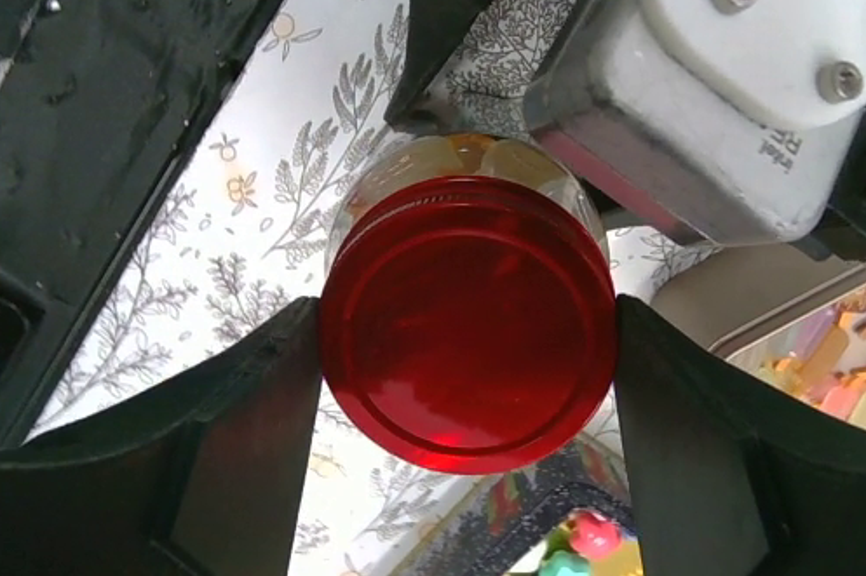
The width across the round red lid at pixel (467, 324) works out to 0.057 metres.
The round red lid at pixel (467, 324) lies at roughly 0.132 metres from the camera.
